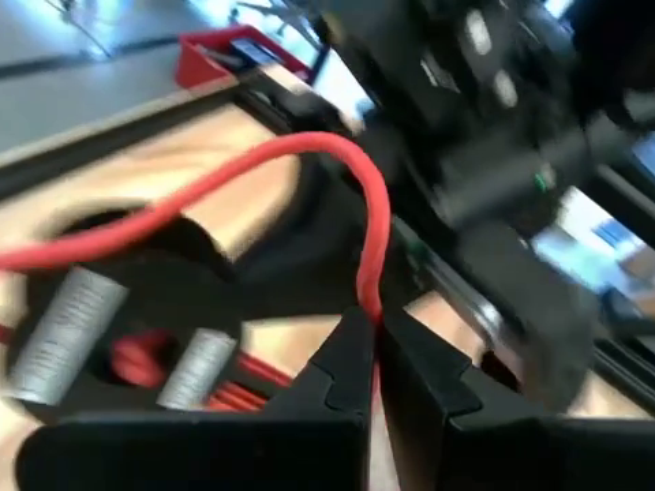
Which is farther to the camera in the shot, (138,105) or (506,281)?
(138,105)

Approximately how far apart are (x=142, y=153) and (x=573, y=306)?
42.9cm

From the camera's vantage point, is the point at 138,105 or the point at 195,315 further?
the point at 138,105

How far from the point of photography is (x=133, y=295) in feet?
0.383

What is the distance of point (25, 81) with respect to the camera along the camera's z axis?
1.573 metres

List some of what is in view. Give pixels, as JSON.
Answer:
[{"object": "red wire", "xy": [217, 176]}]

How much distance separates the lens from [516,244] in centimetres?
11.2

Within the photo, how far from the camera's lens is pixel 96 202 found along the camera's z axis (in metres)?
0.373

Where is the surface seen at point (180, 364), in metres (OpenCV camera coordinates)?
(-0.045, 0.037, 0.134)

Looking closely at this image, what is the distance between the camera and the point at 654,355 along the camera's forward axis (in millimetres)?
610

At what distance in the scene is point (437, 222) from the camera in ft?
0.480

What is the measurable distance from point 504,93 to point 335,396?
0.114 metres

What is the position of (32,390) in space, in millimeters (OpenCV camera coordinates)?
(-76, 37, 111)

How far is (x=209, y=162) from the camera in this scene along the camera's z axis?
476 millimetres

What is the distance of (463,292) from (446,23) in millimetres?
76

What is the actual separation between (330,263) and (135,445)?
0.123 metres

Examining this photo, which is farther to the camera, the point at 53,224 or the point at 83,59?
the point at 83,59

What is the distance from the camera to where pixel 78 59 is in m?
1.798
